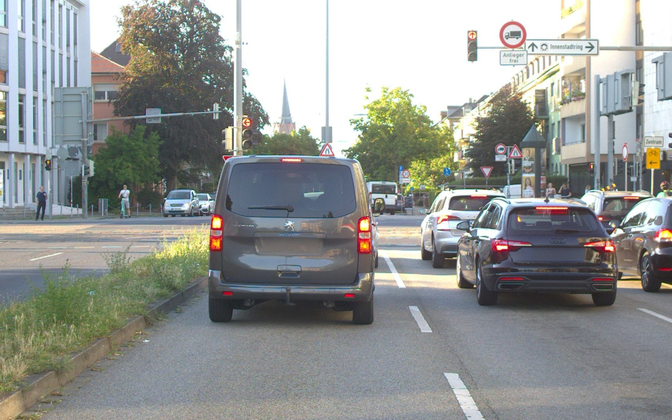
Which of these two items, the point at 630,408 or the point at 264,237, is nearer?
the point at 630,408

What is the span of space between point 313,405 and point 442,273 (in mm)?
14460

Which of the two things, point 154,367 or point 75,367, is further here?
point 154,367

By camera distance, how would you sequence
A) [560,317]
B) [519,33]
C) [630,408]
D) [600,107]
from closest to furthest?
[630,408] → [560,317] → [519,33] → [600,107]

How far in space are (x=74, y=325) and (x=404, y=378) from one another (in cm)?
318

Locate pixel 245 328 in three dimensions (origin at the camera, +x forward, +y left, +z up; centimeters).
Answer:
(1369, 100, -129)

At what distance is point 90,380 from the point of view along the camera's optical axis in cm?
997

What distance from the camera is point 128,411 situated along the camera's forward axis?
8590 millimetres

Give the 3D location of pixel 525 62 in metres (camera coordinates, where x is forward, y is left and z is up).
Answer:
(32.64, -4.96, 3.85)

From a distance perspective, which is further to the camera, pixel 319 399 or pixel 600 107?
pixel 600 107

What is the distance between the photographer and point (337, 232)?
13.3 metres

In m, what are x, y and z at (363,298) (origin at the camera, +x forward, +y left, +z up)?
(13.19, -0.29, -0.94)

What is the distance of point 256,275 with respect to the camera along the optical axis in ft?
43.9

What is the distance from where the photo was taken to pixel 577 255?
51.0 ft

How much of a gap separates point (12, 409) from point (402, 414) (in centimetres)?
263

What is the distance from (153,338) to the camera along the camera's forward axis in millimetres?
12657

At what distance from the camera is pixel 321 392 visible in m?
9.49

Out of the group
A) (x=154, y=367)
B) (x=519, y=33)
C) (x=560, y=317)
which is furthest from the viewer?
(x=519, y=33)

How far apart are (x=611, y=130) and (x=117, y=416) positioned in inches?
2811

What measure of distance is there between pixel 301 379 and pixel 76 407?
2074mm

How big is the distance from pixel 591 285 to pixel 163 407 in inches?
320

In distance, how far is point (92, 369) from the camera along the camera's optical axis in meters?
10.3

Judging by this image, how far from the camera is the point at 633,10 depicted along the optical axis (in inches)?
3029
